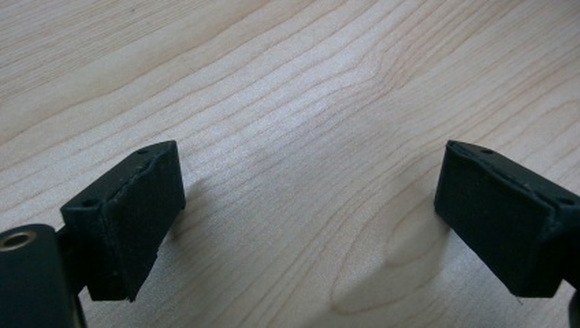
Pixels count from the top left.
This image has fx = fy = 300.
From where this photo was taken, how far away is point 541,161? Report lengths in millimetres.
106 mm
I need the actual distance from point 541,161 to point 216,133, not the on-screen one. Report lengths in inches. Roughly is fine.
5 in
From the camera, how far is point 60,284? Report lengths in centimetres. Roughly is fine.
5 cm
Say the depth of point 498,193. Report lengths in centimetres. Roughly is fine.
7 cm
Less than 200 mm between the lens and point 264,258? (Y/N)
Y
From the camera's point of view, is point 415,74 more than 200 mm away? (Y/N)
N
